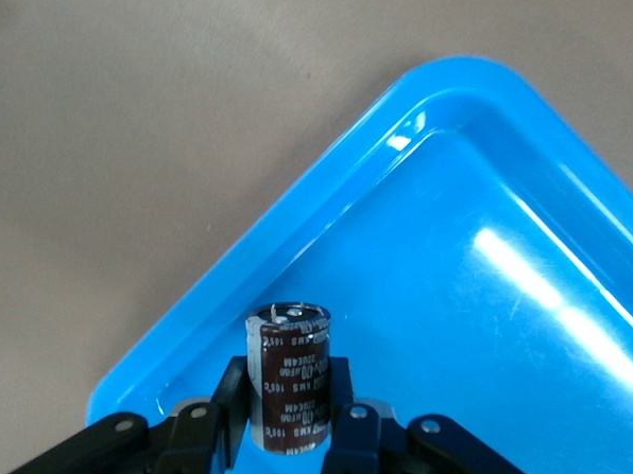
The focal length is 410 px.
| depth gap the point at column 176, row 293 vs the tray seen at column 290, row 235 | 4.6 centimeters |
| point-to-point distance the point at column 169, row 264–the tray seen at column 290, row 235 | 8.2 centimeters |
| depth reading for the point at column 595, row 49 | 17.8 centimeters |
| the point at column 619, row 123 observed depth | 18.1 centimeters |
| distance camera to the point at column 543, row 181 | 17.3 centimeters |
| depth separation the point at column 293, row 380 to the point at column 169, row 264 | 8.1 centimeters |
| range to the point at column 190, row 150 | 20.7 centimeters |
